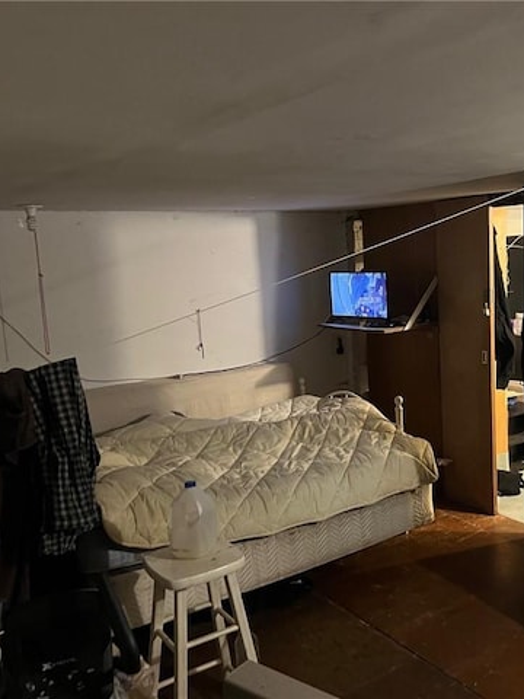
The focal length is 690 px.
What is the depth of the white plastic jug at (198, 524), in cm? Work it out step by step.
Opposite edges: (194, 479), (194, 558)
Real span ≈ 26.9 cm
Apparent span = 558 - 479 = 79 px
Depth = focal length * real span / apparent span = 690 * 26.9 / 79 = 234.9 cm
